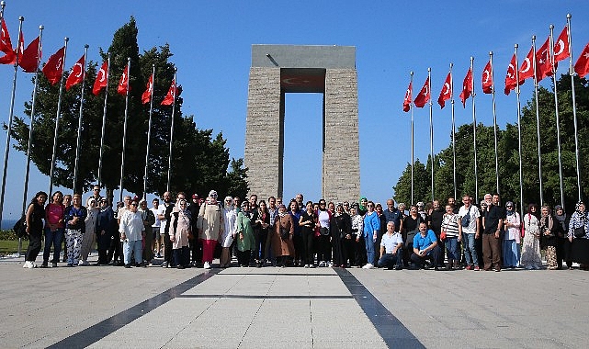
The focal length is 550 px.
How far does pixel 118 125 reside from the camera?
90.3ft

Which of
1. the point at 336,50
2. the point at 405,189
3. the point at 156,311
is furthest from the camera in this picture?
the point at 405,189

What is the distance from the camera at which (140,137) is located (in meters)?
28.5

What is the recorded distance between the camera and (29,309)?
250 inches

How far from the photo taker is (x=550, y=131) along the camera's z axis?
3375cm

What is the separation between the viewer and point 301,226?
42.3ft

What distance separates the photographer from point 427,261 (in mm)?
14250

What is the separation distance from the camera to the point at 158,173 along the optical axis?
3084 cm

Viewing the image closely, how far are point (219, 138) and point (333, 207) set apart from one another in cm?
3276

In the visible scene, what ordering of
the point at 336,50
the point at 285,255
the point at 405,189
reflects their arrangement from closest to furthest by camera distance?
the point at 285,255 → the point at 336,50 → the point at 405,189

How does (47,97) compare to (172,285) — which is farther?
(47,97)

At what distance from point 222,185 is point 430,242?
28.5 metres

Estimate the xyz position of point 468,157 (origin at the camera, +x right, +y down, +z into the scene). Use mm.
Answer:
(16990, -1663, 54094)

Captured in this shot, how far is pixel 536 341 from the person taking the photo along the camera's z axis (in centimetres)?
482

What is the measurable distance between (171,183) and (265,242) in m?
17.8

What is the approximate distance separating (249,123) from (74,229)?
1934 cm

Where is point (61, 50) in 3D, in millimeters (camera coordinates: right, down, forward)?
(-7314, -3873, 17328)

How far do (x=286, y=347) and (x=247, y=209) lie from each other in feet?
27.8

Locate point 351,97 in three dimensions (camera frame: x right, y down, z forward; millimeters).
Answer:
(3215, -4330, 31203)

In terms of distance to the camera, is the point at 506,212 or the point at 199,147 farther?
the point at 199,147

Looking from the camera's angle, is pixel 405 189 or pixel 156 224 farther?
pixel 405 189

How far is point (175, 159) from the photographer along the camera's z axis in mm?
29750

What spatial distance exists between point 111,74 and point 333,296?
2450 centimetres
